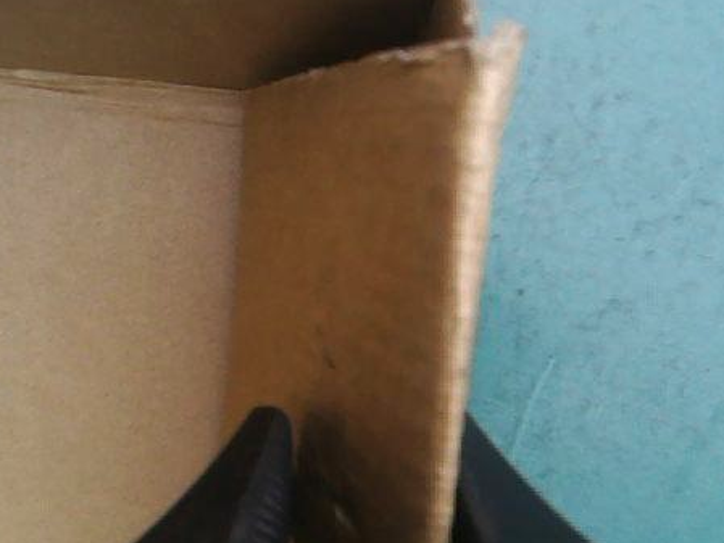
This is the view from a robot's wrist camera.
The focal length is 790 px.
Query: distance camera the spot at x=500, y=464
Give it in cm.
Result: The distance from the camera to the spot at x=500, y=464 is 10.0 centimetres.
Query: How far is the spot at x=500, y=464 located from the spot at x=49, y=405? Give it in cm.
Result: The spot at x=500, y=464 and the spot at x=49, y=405 sit about 12.8 centimetres from each other.
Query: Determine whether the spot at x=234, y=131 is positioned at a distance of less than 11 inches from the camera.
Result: Yep
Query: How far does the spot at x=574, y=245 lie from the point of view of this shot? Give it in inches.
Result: In this image, the depth of the spot at x=574, y=245 is roughly 7.4 inches.
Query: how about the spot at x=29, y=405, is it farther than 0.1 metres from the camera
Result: Yep
